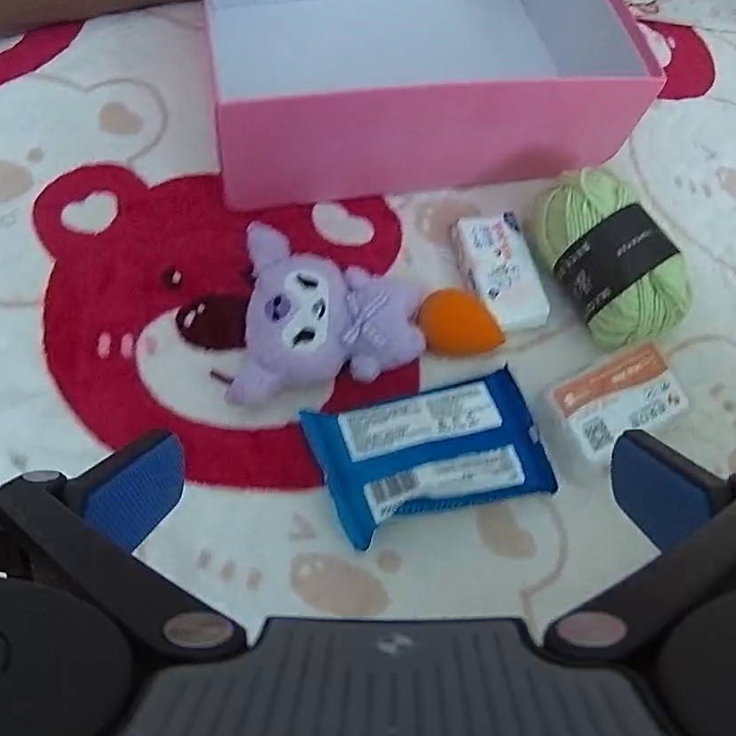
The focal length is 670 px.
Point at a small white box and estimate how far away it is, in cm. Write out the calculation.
Pixel: (491, 250)
Edge pixels: (478, 217), (524, 330)
Size in pixels = sqrt((524 - 478)^2 + (330 - 217)^2) = 122 px
Physical size: about 8.1 cm
Distance = focal length * physical size / size in pixels = 670 * 8.1 / 122 = 44.5 cm
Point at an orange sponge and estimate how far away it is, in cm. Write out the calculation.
Pixel: (456, 323)
Edge pixels: (440, 289), (473, 355)
Size in pixels = sqrt((473 - 440)^2 + (355 - 289)^2) = 74 px
Physical size: about 4.4 cm
Distance = focal length * physical size / size in pixels = 670 * 4.4 / 74 = 39.8 cm
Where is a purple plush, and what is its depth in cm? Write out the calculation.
Pixel: (312, 319)
Edge pixels: (247, 313), (423, 337)
Size in pixels = sqrt((423 - 247)^2 + (337 - 313)^2) = 178 px
Physical size: about 10.3 cm
Distance = focal length * physical size / size in pixels = 670 * 10.3 / 178 = 38.8 cm
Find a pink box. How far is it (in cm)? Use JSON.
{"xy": [396, 44], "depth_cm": 51.7}
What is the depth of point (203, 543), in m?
0.327
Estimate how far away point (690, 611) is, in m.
0.063
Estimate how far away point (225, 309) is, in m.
0.400
